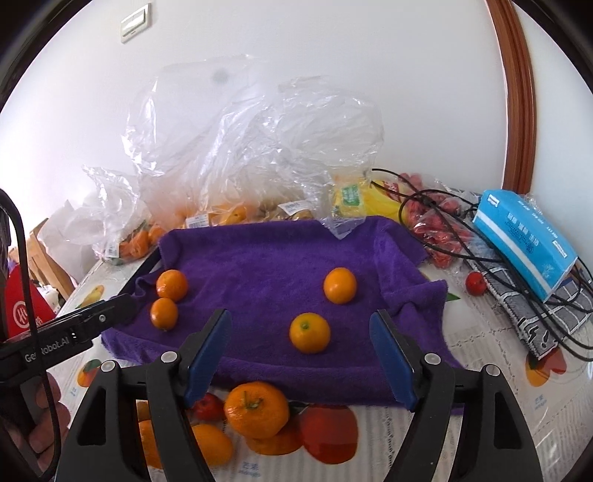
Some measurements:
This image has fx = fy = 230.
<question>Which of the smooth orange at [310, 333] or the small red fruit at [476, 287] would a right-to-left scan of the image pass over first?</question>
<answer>The small red fruit</answer>
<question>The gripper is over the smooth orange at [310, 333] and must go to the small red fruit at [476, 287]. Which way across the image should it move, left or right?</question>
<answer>Right</answer>
